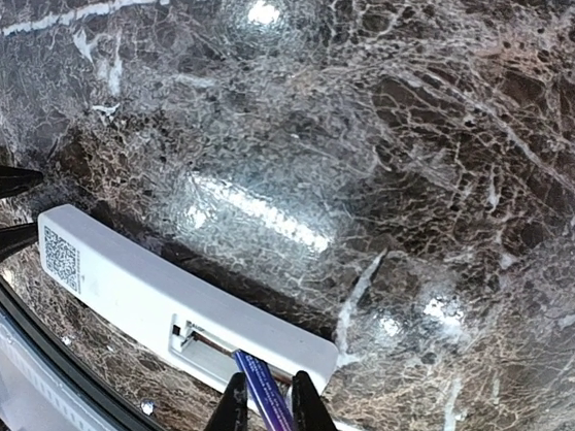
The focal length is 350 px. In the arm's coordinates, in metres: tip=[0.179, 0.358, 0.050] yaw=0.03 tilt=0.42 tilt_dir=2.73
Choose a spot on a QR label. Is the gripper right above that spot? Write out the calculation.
QR label: at (62, 255)
Spot straight below the gripper: (295, 343)
Gap right in the image ≈ -0.111 m
Gap up in the image ≈ 0.016 m
Image right, in the arm's axes = (cos(yaw), sin(yaw)) = (cos(0.03), sin(0.03)) = (1.000, 0.030)
Image up, in the arm's axes = (-sin(yaw), cos(yaw)) = (-0.030, 1.000)
Move = gap right × image right + gap up × image up = -0.111 × (1.000, 0.030) + 0.016 × (-0.030, 1.000) = (-0.111, 0.013) m
New position = tip + move = (0.179, 0.358) + (-0.111, 0.013) = (0.068, 0.371) m
Distance to move = √((-0.111)² + 0.013²) = 0.112 m
Lined up (within 0.02 m)? 0.112 ≥ 0.02, so no
